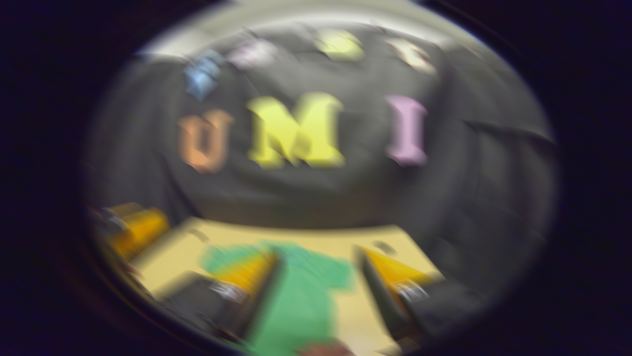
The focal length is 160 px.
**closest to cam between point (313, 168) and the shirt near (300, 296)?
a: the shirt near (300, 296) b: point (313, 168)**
a

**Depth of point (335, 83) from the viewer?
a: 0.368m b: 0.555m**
b

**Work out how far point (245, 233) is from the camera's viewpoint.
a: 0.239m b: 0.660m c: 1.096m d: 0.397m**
b

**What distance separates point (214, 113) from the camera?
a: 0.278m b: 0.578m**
b

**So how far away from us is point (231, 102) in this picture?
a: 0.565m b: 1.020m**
a

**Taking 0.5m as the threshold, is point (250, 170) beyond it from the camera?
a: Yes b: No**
a

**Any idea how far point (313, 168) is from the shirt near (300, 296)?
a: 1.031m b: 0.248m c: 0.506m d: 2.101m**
c

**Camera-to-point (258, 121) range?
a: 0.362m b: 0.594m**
b

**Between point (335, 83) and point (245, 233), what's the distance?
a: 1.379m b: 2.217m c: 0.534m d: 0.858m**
d

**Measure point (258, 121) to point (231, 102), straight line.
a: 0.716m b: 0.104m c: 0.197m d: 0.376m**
c

